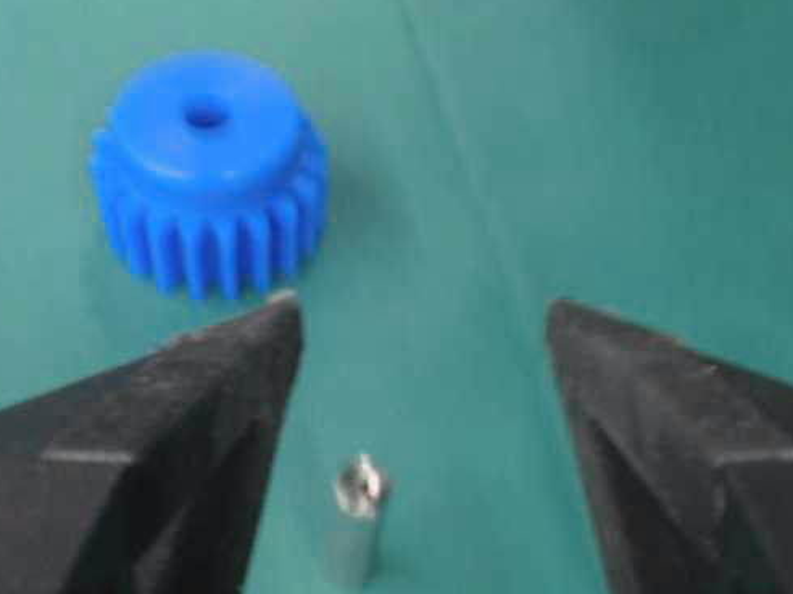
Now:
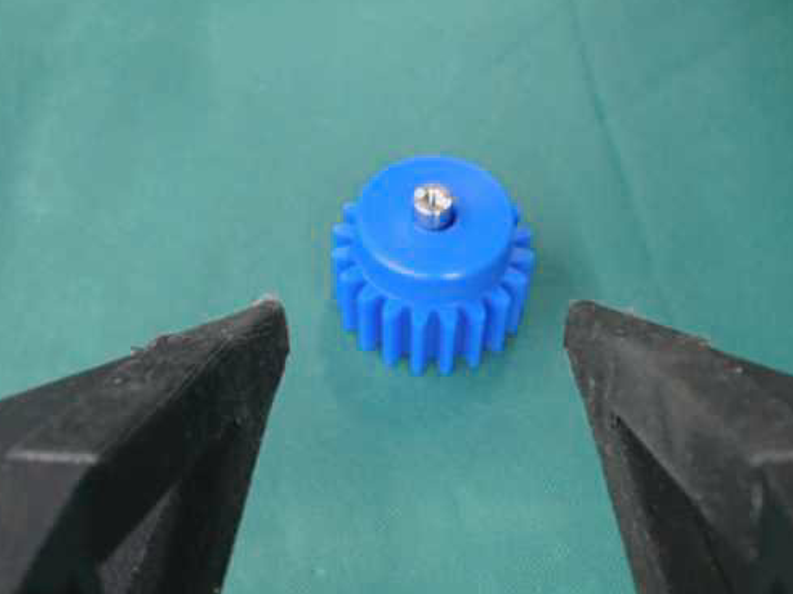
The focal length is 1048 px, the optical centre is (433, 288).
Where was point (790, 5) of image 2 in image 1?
out of view
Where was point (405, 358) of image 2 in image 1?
[182, 281]
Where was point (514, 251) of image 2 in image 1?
[302, 157]
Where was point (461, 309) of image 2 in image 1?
[240, 221]
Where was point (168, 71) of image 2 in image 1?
out of view
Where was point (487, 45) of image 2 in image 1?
out of view
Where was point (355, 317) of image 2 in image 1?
[121, 236]
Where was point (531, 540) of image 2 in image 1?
[326, 476]
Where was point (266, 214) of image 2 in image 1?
[27, 133]
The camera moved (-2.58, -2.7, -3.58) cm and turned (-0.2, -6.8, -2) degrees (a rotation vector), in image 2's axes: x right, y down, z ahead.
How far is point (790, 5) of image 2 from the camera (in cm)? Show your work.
Same point in image 1: out of view, so can't triangulate
Estimated depth ~ 45.2 cm
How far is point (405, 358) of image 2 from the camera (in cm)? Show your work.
Same point in image 1: (182, 281)
Lens distortion: small
Without the rotation = (182, 281) rotated by (0.2, 6.8, 2) degrees = (311, 271)
Parallax in x = 311 - 405 = -94 px
Pixels from centre = 311 - 433 = -122 px
Depth = (focal length * move right - pixels from centre * move ahead) / parallax = (1048 * (-2.58) - (-122) * (-3.58)) / (-94) = (-2703.84 - 436.76) / (-94) = -3140.6 / (-94) = 33.4 cm
